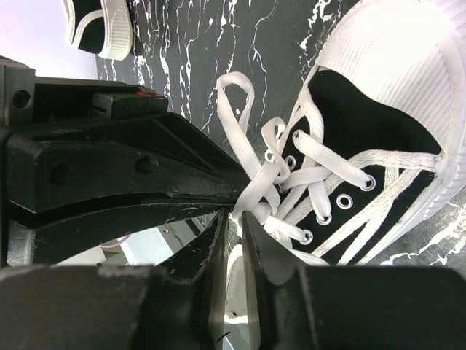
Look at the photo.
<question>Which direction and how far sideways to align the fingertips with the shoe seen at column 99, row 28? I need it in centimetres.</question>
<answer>18.8 centimetres left</answer>
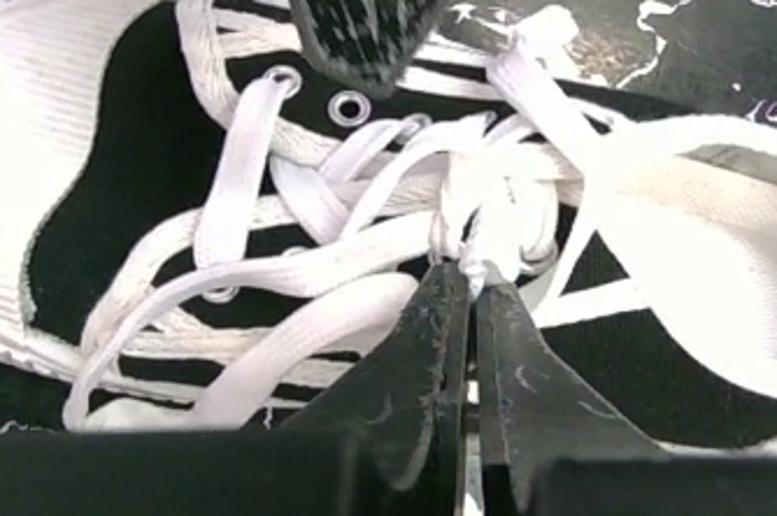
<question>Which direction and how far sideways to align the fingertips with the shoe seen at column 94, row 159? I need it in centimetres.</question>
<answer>8.0 centimetres left</answer>
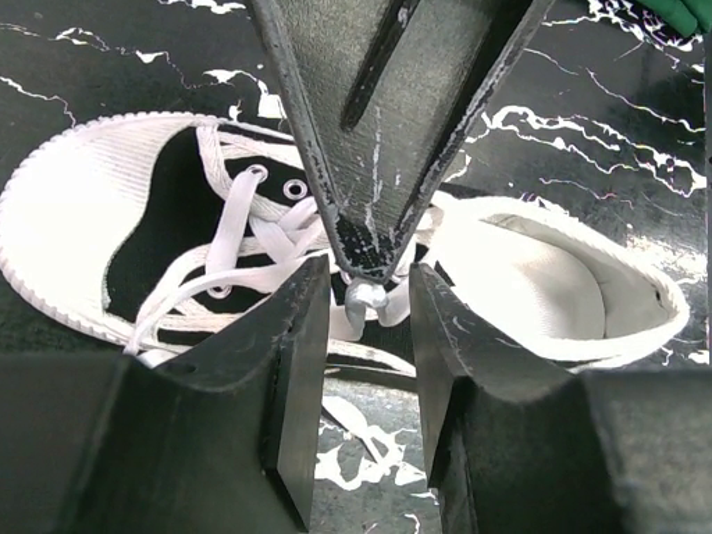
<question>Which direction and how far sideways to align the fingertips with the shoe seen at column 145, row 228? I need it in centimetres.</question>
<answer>8.1 centimetres left</answer>
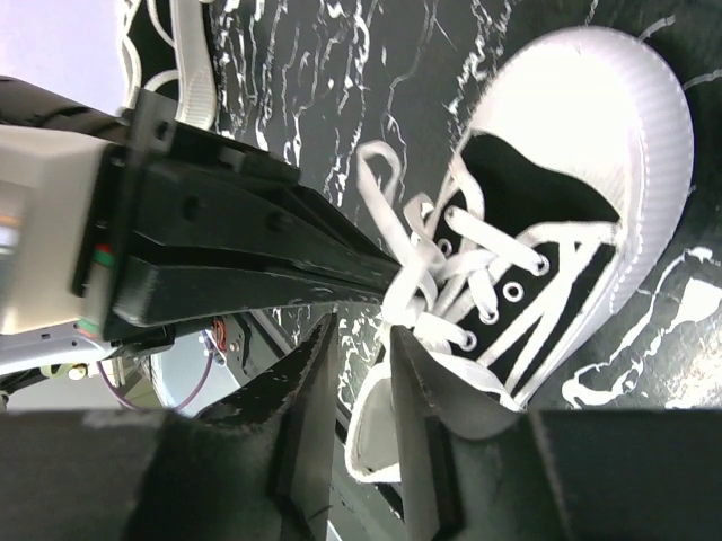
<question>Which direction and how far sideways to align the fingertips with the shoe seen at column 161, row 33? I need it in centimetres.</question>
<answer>19.5 centimetres left</answer>
